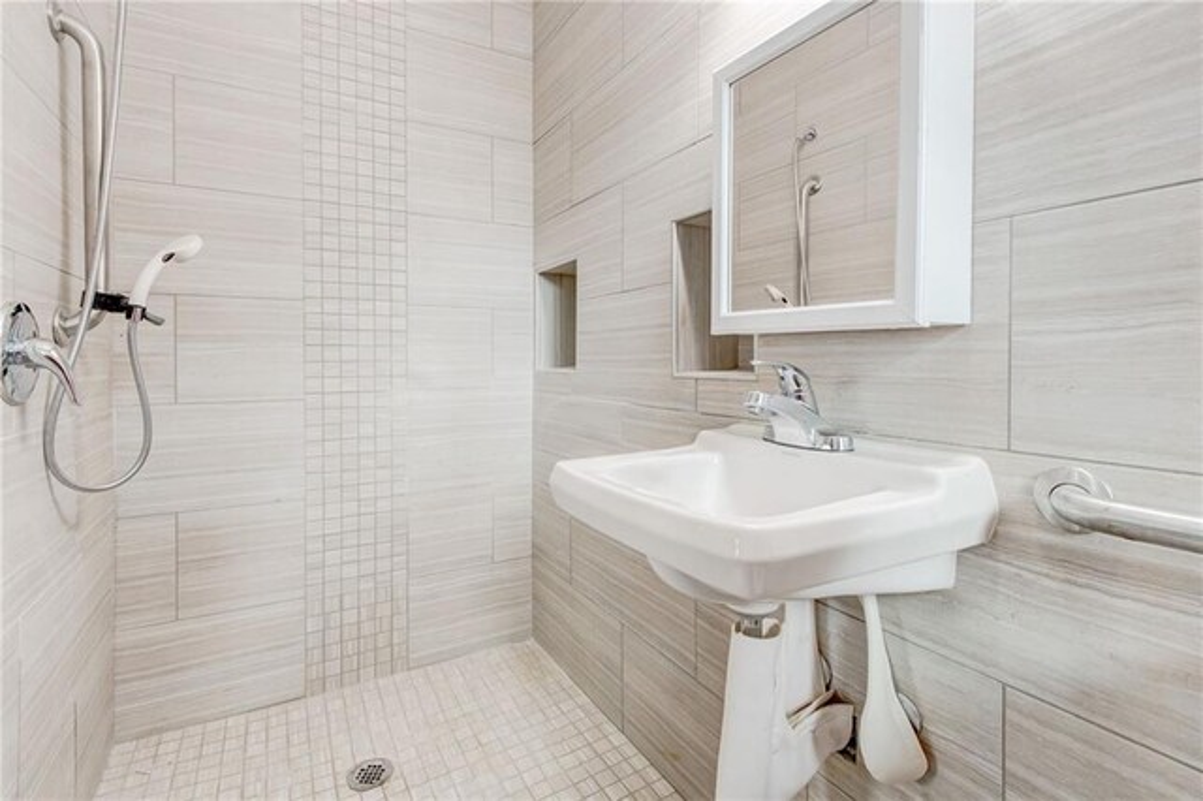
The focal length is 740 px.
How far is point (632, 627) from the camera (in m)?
1.36
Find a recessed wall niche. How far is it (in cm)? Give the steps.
Location: (698, 309)
Edge pixels: (683, 220), (715, 375)
Size in pixels = sqrt((715 - 683)^2 + (375 - 220)^2) = 158 px
True size: about 26.5 cm
Depth = focal length * true size / size in pixels = 740 * 26.5 / 158 = 124.1 cm
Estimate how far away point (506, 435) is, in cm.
175.5
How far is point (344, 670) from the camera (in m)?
1.58
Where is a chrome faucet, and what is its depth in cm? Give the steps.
Location: (794, 412)
Edge pixels: (752, 361), (831, 450)
Size in pixels = sqrt((831 - 752)^2 + (450 - 361)^2) = 119 px
True size: about 14.5 cm
Depth = focal length * true size / size in pixels = 740 * 14.5 / 119 = 90.2 cm
